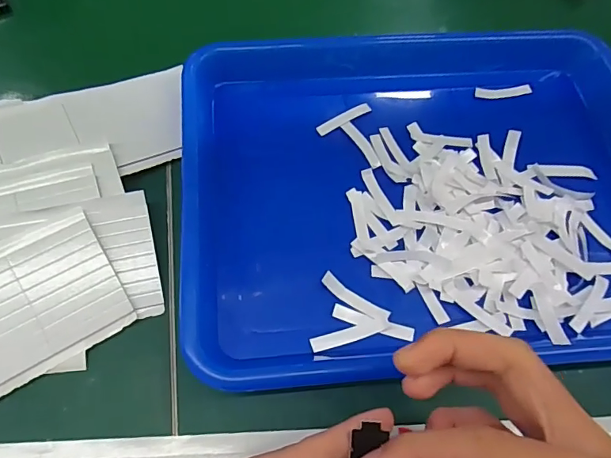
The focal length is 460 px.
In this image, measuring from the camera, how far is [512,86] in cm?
40.0

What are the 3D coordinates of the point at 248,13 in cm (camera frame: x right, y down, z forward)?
(-13.4, -50.4, 104.0)

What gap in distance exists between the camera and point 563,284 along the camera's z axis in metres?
0.299

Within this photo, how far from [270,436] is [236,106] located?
225 mm

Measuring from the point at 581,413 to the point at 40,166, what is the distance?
312 mm

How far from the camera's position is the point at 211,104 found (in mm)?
326

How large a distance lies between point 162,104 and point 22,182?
0.110 metres

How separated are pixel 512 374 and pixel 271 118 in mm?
231

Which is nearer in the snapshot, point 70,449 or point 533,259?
point 70,449

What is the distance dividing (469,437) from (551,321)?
139mm

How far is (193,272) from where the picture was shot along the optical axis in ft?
0.852

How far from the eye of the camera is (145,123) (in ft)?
1.036

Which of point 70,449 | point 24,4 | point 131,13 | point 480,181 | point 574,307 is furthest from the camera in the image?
point 131,13

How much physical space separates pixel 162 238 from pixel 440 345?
7.23 inches

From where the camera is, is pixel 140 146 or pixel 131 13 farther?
pixel 131 13

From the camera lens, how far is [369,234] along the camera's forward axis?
0.307 metres

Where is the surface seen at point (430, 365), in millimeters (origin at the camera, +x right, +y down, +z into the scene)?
(52, 57, 197)

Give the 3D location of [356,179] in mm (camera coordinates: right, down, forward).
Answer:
(35, -35, 323)

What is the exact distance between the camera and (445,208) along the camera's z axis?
0.315 meters

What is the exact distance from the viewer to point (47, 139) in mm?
294

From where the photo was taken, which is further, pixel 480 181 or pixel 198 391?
pixel 480 181

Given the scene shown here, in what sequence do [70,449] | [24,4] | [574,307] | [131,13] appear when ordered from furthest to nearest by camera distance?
[131,13] > [24,4] > [574,307] > [70,449]

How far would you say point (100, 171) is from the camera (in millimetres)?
289
